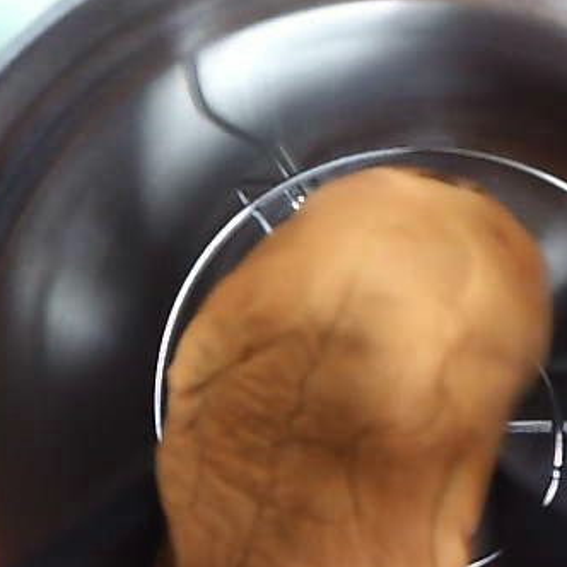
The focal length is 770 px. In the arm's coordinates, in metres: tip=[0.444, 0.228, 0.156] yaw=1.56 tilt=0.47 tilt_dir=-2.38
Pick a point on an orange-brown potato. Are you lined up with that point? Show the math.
Orange-brown potato: pixel (342, 450)
Going straight down, the gripper lands at: (327, 493)
Gap right in the image ~ 0.010 m
Gap up in the image ~ 0.013 m
Image right, in the arm's axes = (cos(yaw), sin(yaw)) = (cos(1.56), sin(1.56)) = (0.011, 1.000)
Image up, in the arm's axes = (-sin(yaw), cos(yaw)) = (-1.000, 0.011)
Move = gap right * image right + gap up * image up = 0.010 * (0.011, 1.000) + 0.013 * (-1.000, 0.011) = (-0.013, 0.010) m
Target = tip + move = (0.444, 0.228) + (-0.013, 0.010) = (0.431, 0.238) m
Distance to move = sqrt((-0.013)**2 + 0.010**2) = 0.016 m
Lined up (within 0.02 m)? 0.016 < 0.02, so yes
